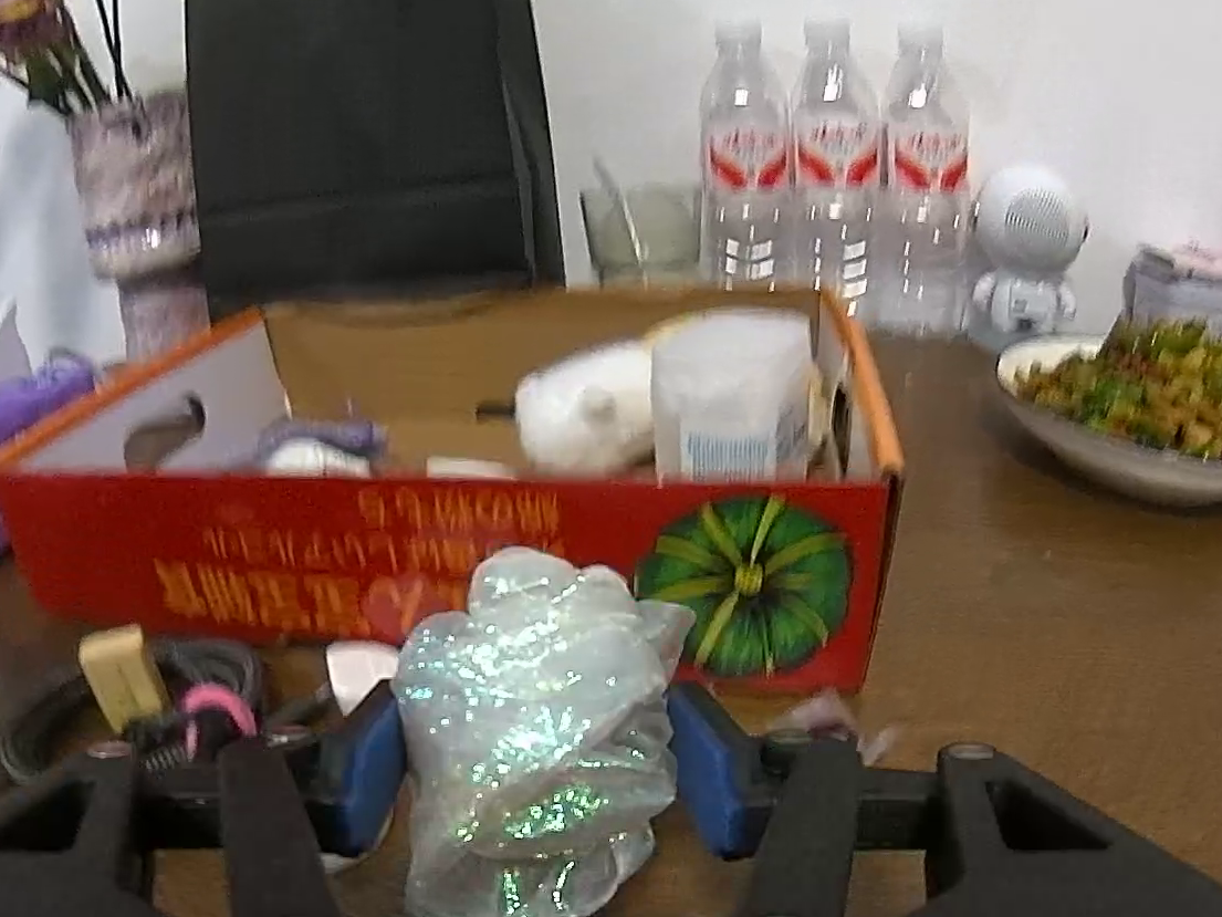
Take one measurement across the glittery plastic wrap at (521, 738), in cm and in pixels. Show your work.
Real size: about 4.0 cm
Edges: (404, 726), (669, 754)
Apparent size = sqrt((669 - 404)^2 + (754 - 726)^2) = 266 px
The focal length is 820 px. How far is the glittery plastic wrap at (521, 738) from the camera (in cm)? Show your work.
Distance from the camera = focal length * real size / apparent size = 820 * 4.0 / 266 = 12.3 cm
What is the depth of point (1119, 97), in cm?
44.5
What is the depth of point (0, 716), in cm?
24.9
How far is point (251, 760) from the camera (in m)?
0.088
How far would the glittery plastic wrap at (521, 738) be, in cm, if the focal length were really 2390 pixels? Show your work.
Distance from the camera = focal length * real size / apparent size = 2390 * 4.0 / 266 = 35.9 cm
